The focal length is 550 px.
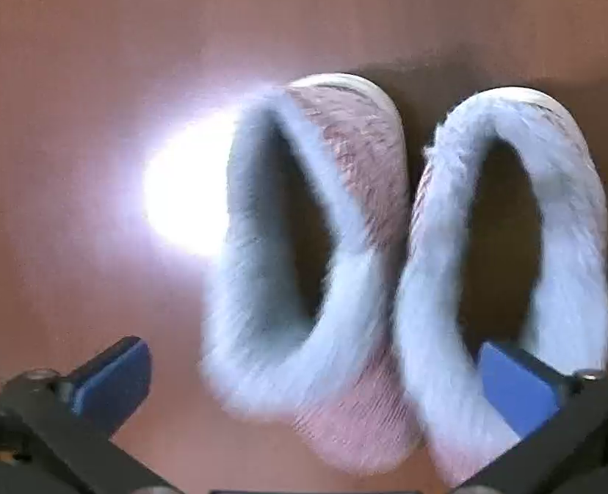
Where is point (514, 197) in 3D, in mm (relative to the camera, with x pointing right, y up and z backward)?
(109, 25, -268)

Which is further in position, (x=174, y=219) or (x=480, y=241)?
(x=174, y=219)

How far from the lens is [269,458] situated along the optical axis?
398mm

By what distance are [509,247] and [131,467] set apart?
0.25 m

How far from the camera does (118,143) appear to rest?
0.37m

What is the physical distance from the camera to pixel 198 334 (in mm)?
386

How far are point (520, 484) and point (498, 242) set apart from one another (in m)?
0.23

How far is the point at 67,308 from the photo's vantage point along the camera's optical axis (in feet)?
1.40

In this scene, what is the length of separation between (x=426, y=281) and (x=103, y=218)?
0.28 meters

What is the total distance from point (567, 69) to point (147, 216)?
0.29 metres

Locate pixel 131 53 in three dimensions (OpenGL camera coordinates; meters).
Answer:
(-0.119, 0.130, -0.345)

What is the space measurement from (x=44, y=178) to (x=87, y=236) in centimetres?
6.2

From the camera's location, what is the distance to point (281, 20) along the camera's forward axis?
0.31 meters

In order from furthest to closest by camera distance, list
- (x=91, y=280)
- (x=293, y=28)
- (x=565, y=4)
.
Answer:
(x=91, y=280) > (x=293, y=28) > (x=565, y=4)

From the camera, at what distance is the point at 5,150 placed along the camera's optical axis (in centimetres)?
40.8

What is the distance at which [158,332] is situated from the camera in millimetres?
397

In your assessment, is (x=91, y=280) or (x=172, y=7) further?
(x=91, y=280)

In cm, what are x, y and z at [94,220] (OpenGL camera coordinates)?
(-15.8, 1.9, -39.1)

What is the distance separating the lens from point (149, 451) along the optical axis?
439mm

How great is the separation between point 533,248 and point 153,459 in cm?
35.6

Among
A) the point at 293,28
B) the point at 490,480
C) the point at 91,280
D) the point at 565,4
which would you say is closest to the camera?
the point at 490,480

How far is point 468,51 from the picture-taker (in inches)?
10.94

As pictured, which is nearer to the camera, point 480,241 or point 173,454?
point 480,241
